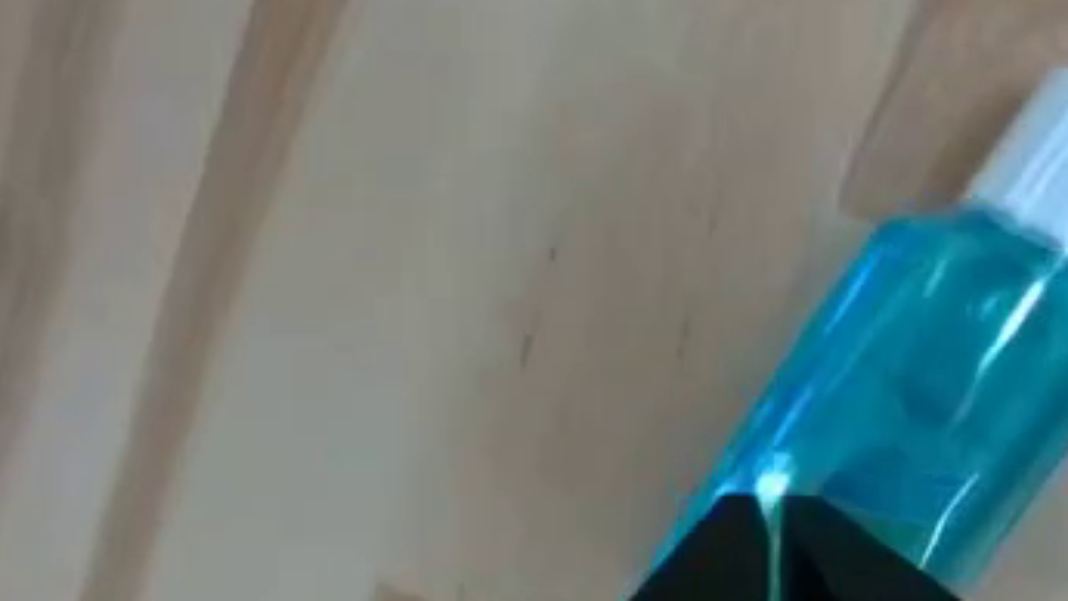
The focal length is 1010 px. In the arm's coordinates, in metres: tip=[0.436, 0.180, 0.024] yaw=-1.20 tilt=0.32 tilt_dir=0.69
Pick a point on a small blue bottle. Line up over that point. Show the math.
Small blue bottle: pixel (927, 435)
Spot straight below the gripper: (774, 485)
Error right in the picture ~ 0.018 m
Error up in the picture ~ 0.009 m
Picture right, in the arm's axes = (cos(yaw), sin(yaw)) = (cos(-1.20), sin(-1.20)) = (0.362, -0.932)
Picture up, in the arm's axes = (-sin(yaw), cos(yaw)) = (0.932, 0.362)
Move = error right * picture right + error up * picture up = 0.018 * (0.362, -0.932) + 0.009 * (0.932, 0.362) = (0.015, -0.014) m
Target = tip + move = (0.436, 0.180) + (0.015, -0.014) = (0.451, 0.166) m
Distance to move = sqrt(0.015**2 + (-0.014)**2) = 0.021 m
Lined up before moving (within 0.02 m)? 0.021 >= 0.02, so no
